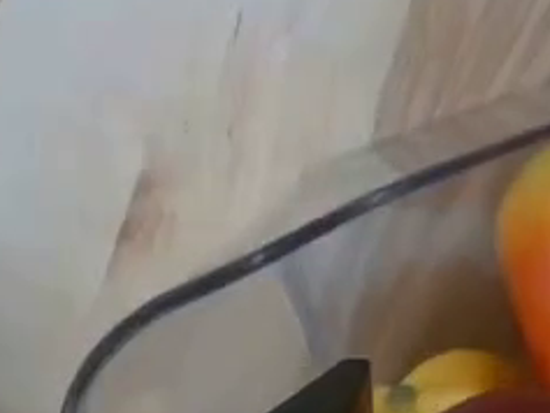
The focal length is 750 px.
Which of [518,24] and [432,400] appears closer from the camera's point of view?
[432,400]

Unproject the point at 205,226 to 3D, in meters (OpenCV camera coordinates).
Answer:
(-0.018, 0.006, 0.216)

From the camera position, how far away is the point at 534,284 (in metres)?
0.150

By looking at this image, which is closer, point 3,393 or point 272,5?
point 272,5

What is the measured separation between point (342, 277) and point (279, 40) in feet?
0.211

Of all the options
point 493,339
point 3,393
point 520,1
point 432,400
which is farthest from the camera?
point 3,393

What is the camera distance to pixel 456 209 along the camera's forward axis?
20.0 cm

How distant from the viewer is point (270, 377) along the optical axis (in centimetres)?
22.5

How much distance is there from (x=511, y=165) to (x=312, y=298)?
0.066 metres

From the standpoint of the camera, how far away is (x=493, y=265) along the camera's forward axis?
0.664 ft

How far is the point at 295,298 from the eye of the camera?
0.700 ft

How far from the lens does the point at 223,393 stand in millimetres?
229

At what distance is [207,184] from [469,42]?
0.079 m

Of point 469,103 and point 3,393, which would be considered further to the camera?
point 3,393

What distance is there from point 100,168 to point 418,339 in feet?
0.320

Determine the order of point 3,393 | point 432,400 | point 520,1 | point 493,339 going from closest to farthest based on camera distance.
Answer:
point 432,400
point 520,1
point 493,339
point 3,393

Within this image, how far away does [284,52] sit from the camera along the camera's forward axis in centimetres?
19.9

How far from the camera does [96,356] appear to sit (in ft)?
0.750

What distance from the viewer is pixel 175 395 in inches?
9.10

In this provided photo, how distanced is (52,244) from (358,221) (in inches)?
3.30

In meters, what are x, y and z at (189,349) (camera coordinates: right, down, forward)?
(-0.024, 0.041, 0.226)

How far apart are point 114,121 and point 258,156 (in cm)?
3.7

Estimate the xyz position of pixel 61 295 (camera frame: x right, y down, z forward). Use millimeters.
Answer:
(-57, 25, 227)
